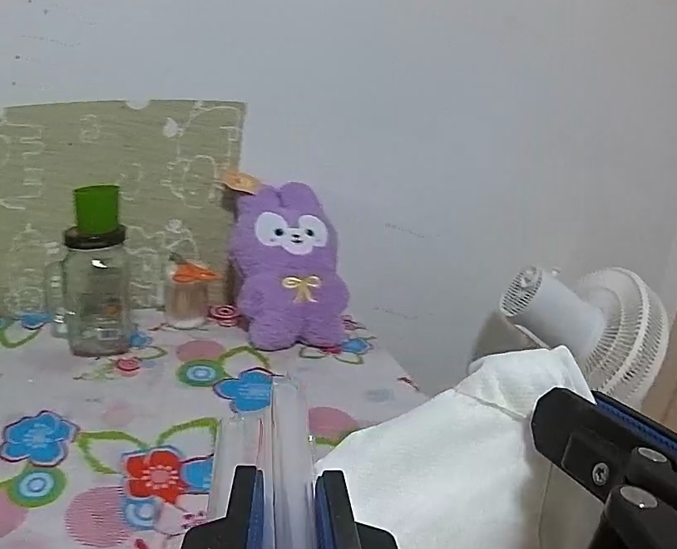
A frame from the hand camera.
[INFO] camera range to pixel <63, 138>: 0.563 metres
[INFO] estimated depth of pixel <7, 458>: 0.340 metres
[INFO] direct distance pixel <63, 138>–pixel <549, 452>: 0.634 metres
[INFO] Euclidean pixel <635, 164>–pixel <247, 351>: 0.851 metres
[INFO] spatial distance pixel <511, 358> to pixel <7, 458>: 0.399 metres
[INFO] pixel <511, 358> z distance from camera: 0.146 metres
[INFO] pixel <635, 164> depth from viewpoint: 0.905 metres
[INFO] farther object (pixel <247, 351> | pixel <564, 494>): pixel <247, 351>
